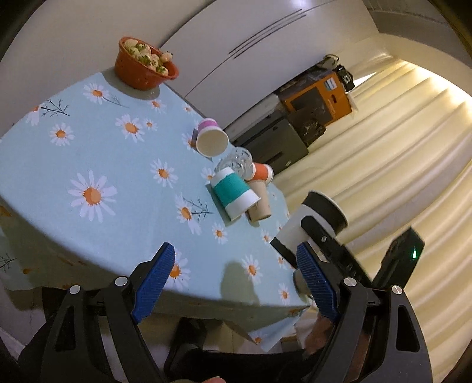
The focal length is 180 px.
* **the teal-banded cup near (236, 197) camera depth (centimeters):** 33.9
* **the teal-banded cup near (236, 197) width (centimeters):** 6.0
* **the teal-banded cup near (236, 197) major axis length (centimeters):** 9.4
